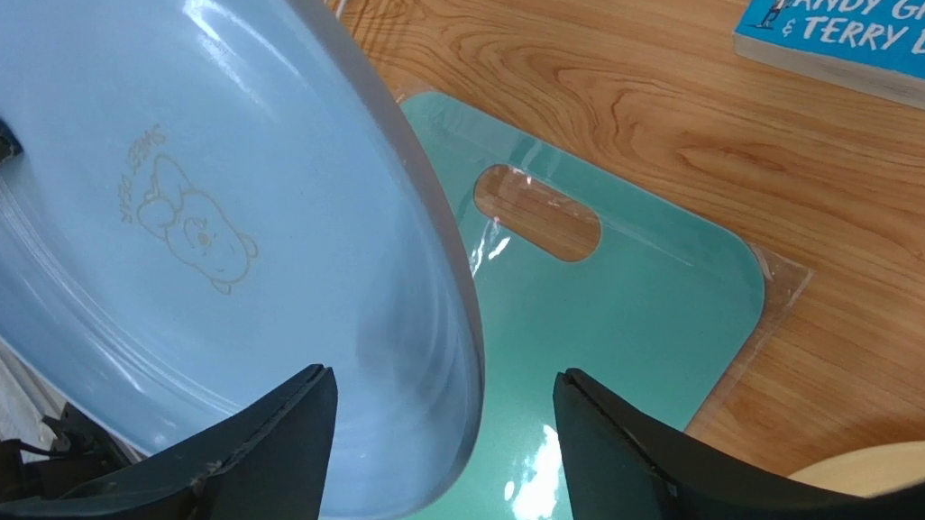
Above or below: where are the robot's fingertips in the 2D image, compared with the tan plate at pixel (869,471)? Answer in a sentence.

The robot's fingertips appear above the tan plate at pixel (869,471) in the 2D image.

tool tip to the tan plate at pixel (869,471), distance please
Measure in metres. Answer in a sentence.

The straight-line distance between the gripper tips and the tan plate at pixel (869,471) is 0.172 m.

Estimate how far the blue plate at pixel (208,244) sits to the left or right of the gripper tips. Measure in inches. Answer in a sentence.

I need to move sideways to line up with the blue plate at pixel (208,244), and the move is 2.6 in left.

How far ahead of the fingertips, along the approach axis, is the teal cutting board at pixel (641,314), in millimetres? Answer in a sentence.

Only counting the approach direction, the teal cutting board at pixel (641,314) is forward of the fingertip plane by 100 mm.

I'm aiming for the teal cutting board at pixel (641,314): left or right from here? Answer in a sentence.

To bring the tool in line with the teal cutting board at pixel (641,314), nudge it right.

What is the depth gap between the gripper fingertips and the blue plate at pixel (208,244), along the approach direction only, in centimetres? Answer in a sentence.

The fingertips would draw level with the blue plate at pixel (208,244) after a forward move of 3.7 cm.

